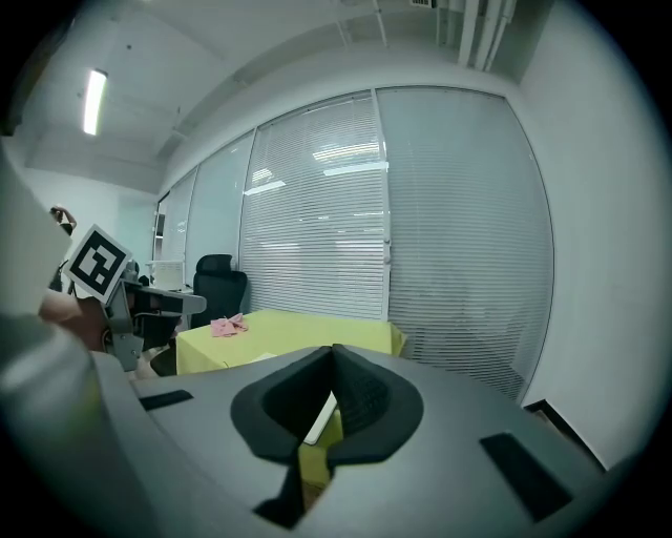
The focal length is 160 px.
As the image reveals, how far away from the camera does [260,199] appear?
3.513 feet

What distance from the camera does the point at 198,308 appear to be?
0.581 ft

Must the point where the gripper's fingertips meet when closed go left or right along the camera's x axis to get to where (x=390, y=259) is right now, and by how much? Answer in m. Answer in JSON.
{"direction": "right", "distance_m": 0.288}

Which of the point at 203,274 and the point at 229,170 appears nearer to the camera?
the point at 203,274

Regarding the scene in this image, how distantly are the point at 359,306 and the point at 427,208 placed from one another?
24.89 inches

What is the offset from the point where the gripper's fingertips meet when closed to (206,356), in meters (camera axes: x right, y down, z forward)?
(-0.392, 0.228, 0.265)

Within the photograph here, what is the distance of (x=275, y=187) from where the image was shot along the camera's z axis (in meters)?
1.032

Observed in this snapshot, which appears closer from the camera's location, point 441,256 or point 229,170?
point 441,256

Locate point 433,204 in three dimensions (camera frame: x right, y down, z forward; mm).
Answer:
(513, -324, 721)

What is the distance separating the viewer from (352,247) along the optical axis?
2.788 feet

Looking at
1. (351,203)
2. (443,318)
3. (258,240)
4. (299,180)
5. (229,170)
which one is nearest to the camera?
(443,318)

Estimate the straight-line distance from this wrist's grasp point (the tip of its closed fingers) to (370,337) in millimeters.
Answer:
549

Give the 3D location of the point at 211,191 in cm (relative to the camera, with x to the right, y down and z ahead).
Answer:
(-129.0, -78.1, 132.0)

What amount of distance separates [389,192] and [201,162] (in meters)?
2.376

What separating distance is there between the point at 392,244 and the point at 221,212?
1.458 metres

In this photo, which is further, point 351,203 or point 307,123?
point 307,123

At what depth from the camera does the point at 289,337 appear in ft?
1.902

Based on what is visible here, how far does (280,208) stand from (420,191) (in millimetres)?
865

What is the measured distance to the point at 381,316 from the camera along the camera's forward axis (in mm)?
786

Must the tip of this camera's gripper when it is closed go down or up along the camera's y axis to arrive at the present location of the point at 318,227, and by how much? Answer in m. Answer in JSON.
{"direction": "up", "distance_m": 0.282}

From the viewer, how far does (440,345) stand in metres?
0.694

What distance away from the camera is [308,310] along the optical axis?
3.024 feet

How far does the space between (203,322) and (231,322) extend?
0.620 metres

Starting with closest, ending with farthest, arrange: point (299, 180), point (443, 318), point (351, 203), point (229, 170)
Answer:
point (443, 318)
point (351, 203)
point (299, 180)
point (229, 170)

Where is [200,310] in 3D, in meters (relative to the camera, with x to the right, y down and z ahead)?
(-0.190, 0.062, 0.179)

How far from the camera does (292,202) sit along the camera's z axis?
978 mm

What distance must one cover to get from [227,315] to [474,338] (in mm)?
1538
